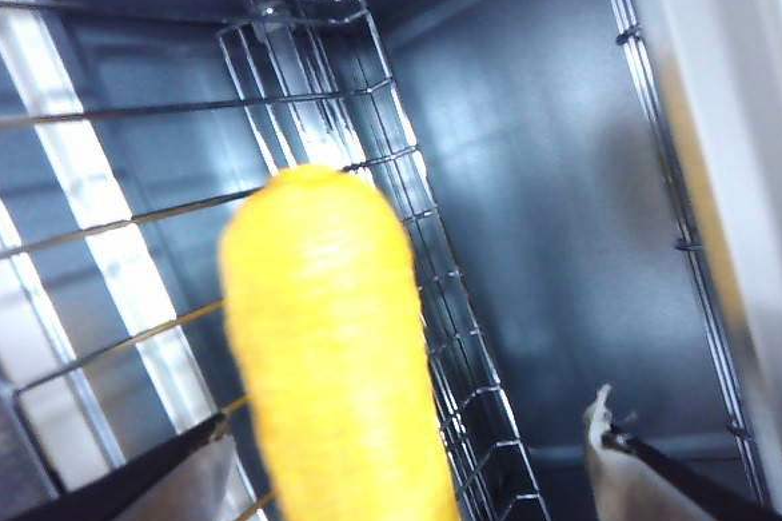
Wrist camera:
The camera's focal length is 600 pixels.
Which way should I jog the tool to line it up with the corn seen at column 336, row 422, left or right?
left
